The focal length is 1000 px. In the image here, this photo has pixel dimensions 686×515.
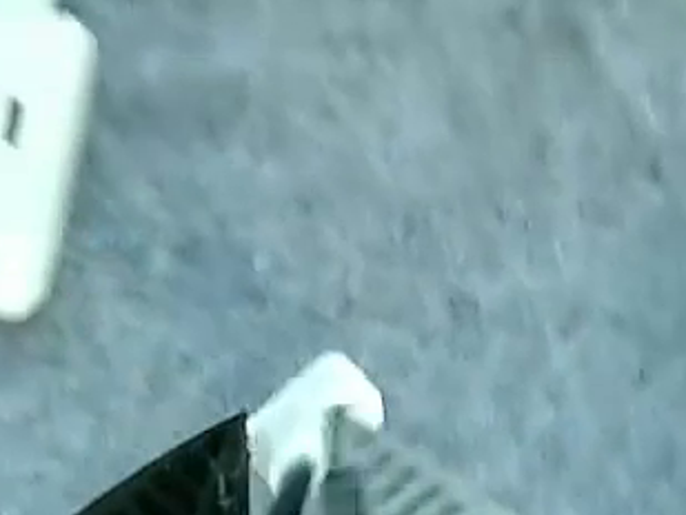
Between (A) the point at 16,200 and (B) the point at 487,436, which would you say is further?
(B) the point at 487,436

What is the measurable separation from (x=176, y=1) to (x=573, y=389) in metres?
0.099

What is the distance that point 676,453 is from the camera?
0.190m

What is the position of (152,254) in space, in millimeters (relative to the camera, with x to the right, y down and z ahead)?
(-34, -1, 178)

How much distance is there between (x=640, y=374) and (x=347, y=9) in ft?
0.278

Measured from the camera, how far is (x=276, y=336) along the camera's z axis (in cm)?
18.2

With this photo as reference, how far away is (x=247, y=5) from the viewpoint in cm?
17.1

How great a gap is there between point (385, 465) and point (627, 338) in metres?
0.081

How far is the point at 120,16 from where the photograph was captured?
0.171m

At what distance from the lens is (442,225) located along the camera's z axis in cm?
18.0

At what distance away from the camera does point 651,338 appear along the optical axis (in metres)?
0.186

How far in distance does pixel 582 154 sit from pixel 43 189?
0.092 metres

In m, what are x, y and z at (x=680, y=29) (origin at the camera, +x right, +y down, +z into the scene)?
(0.058, -0.039, 0.177)

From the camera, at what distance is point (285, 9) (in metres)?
0.172

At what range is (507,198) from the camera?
179 millimetres

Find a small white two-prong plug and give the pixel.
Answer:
[316,407]
